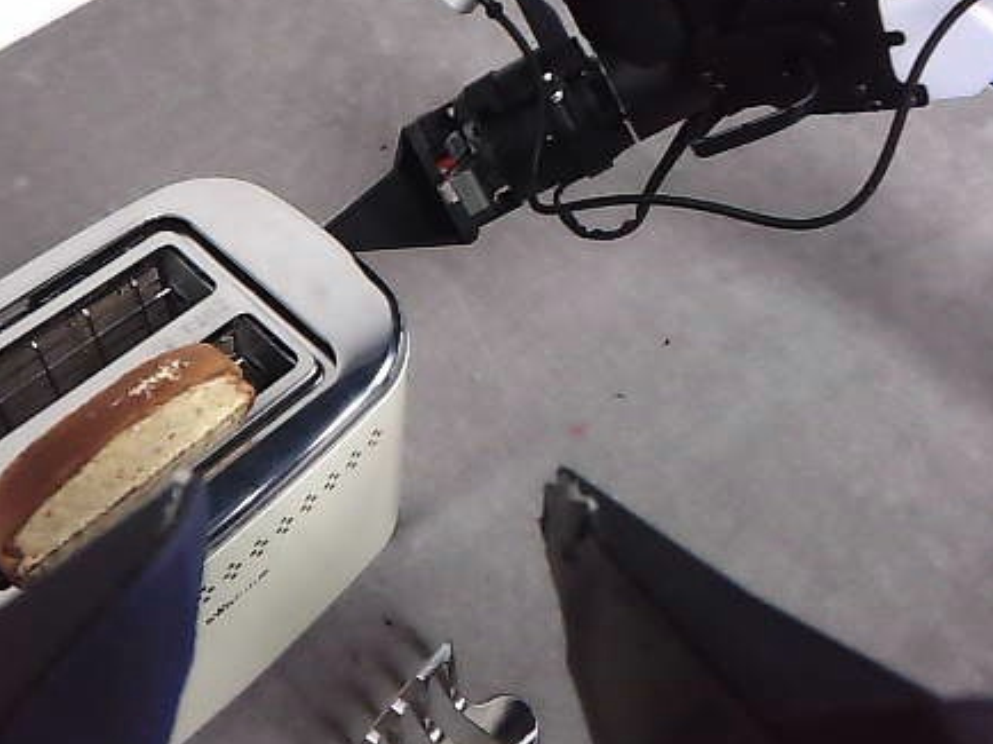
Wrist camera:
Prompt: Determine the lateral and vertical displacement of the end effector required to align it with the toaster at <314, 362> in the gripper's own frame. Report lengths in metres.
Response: It's 0.026 m left and 0.100 m down in the gripper's frame.

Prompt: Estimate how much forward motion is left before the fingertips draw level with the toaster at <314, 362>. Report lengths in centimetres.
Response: Looks like 26.9 cm.

